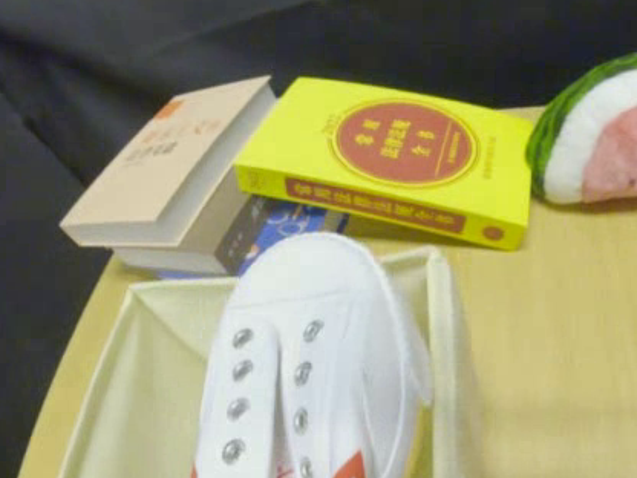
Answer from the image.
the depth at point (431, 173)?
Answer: Around 42.6 cm
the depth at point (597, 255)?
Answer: Around 38.4 cm
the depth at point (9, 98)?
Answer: Around 73.8 cm
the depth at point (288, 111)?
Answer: Around 49.4 cm
